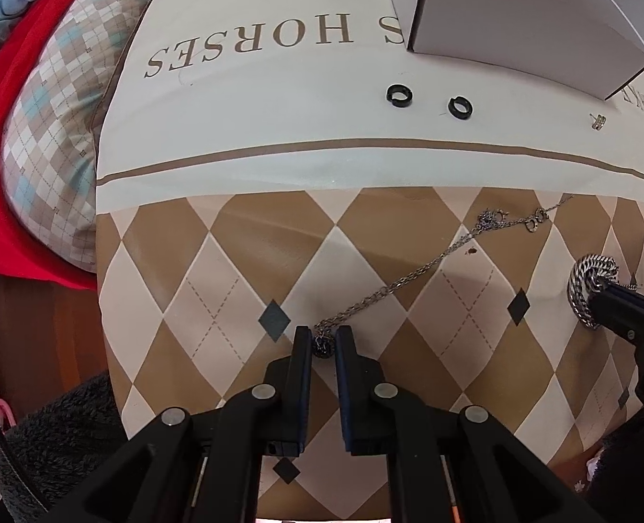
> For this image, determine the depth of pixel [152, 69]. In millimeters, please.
147 millimeters.
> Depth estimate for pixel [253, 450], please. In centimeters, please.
5.3 centimeters.
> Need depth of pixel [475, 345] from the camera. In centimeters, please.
12.3 centimeters.
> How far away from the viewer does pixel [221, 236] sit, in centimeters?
13.5 centimeters.
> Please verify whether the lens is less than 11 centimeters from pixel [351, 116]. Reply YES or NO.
NO.
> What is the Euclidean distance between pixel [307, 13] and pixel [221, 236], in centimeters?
15.4 centimeters.
